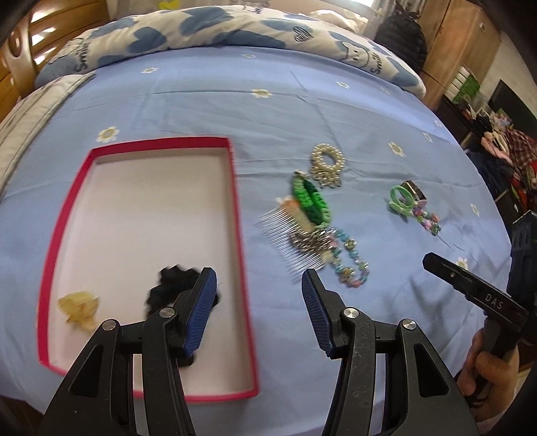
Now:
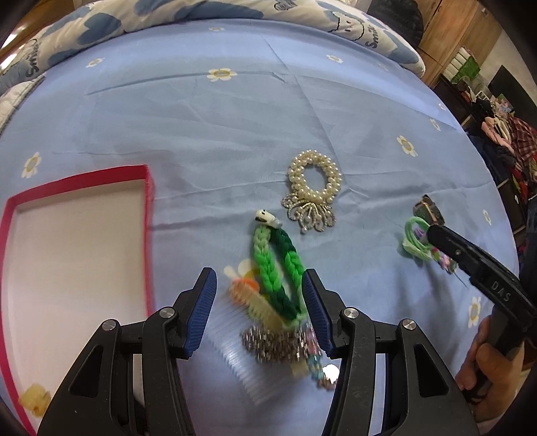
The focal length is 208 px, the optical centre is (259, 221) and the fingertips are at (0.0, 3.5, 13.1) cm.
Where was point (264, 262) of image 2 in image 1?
[301, 193]
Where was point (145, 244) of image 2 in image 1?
[232, 183]
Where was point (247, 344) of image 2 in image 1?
[291, 239]
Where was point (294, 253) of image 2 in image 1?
[318, 192]
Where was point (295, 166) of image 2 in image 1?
[316, 151]
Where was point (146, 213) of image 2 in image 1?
[231, 166]
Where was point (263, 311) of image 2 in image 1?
[302, 219]
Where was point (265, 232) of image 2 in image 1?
[300, 180]
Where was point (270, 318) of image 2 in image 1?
[306, 223]
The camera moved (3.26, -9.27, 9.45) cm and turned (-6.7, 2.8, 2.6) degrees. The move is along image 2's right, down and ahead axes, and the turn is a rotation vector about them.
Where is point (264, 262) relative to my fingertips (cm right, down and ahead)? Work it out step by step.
In image 1: (301, 193)
Lens distortion: small
With the camera's turn undone = (301, 193) rotated by (6.7, -2.8, -2.6) degrees = (289, 166)
Shift in y = 166 - 262 = -96 px
Pixels from centre = 166 - 221 = -55 px
Depth = (focal length * move down - pixels from centre * move ahead) / shift = (208 * (-9.27) - (-55) * 9.45) / (-96) = (-1928.16 - (-519.75)) / (-96) = -1408.41 / (-96) = 14.7 cm
Right of the camera = (x - centre x) * depth / focal length = (264 - 259) * 14.7 / 208 = 0.4 cm
Down from the camera = (y - centre y) * depth / focal length = (262 - 221) * 14.7 / 208 = 2.9 cm
Offset = (right, down, depth) - fingertips = (0.4, 2.9, 14.7) - (0.0, 3.5, 13.1) = (0.4, -0.6, 1.6) cm
Between the fingers? no
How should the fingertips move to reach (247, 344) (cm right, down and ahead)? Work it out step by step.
In image 1: (291, 239)
Lens distortion: too large to triangulate
Depth by eye: about 12.7 cm
Right of the camera: about -0.8 cm
Down from the camera: about 8.7 cm
Offset = (right, down, depth) - fingertips = (-0.8, 8.7, 12.7) - (0.0, 3.5, 13.1) = (-0.8, 5.2, -0.4) cm
Between the fingers? no
